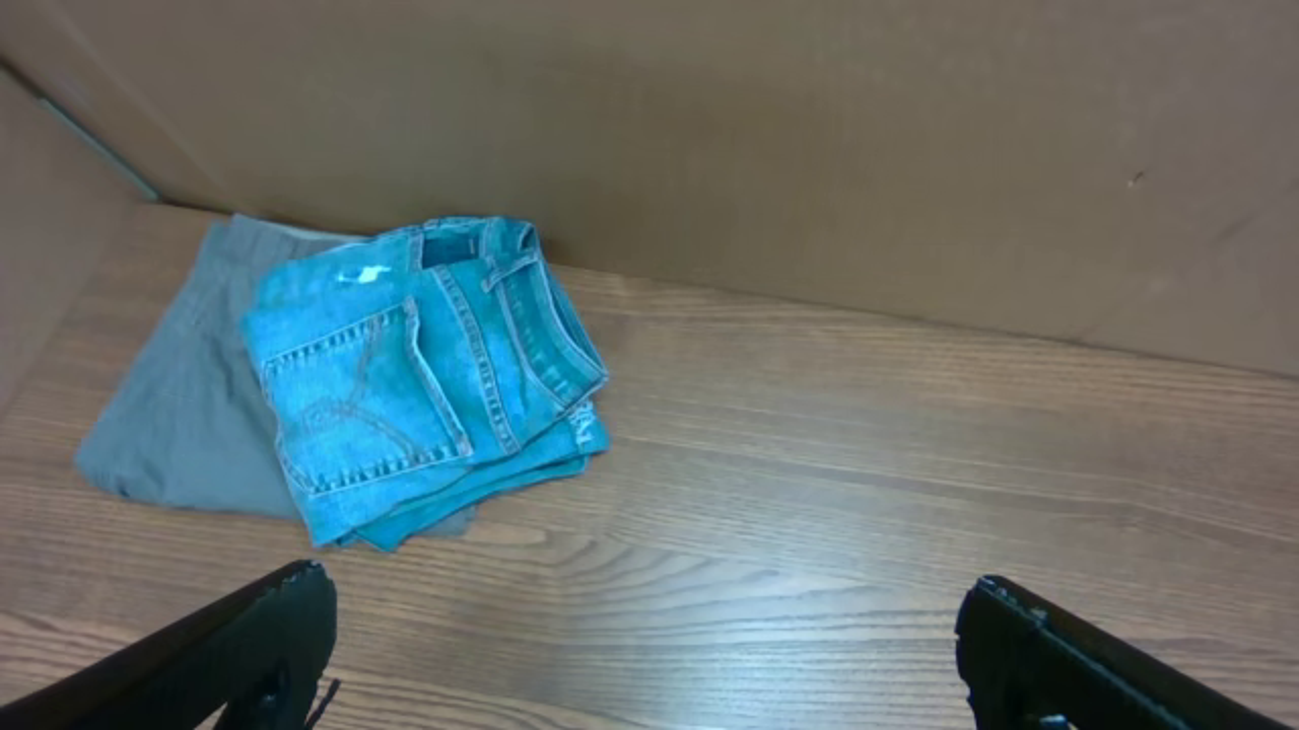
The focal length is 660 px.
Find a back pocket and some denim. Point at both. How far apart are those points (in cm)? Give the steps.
Back pocket: pixel (354, 392), depth ≈ 49.2 cm
Denim: pixel (431, 368), depth ≈ 48.9 cm
Gap across the image ≈ 6.2 cm
Depth gap = 49.2 − 48.9 = 0.3 cm
Distance = √(gap across the image² + depth gap²) = √(6.2² + 0.3²) = 6.2 cm
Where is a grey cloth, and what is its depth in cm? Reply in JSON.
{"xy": [177, 447], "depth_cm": 50.8}
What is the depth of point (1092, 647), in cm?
7.0
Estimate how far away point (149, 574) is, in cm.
50.5
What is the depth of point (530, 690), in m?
0.48
